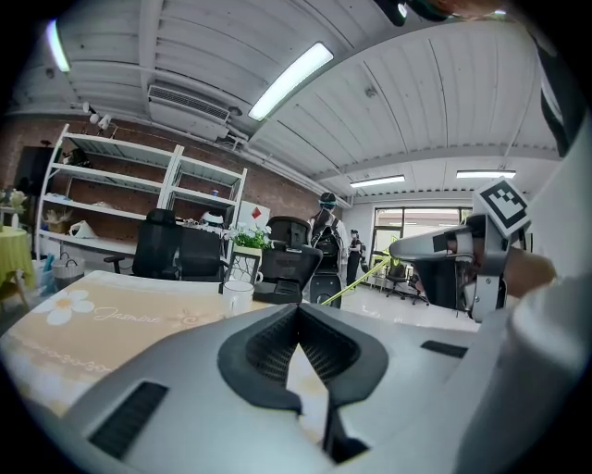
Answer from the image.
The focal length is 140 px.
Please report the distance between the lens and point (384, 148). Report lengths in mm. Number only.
1985

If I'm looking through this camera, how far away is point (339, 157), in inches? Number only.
102.1

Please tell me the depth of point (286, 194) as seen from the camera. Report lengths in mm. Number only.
3228

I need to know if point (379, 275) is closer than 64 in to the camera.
No

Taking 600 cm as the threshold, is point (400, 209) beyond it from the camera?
No

